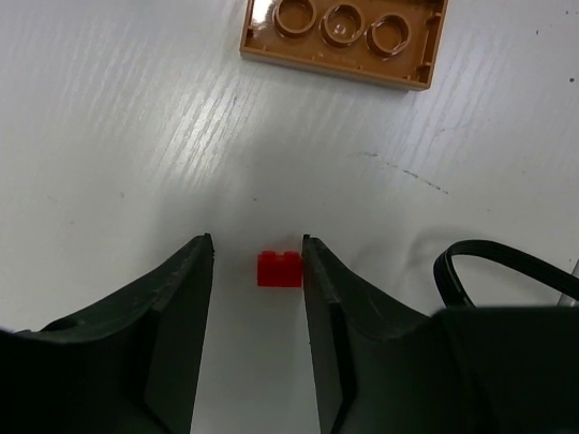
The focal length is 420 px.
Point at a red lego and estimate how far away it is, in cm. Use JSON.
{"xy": [278, 269], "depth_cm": 14.9}
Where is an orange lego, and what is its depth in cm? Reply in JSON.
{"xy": [321, 17], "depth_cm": 13.7}
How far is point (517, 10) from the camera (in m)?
0.147
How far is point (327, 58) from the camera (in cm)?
13.9
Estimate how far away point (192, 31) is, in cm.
14.3
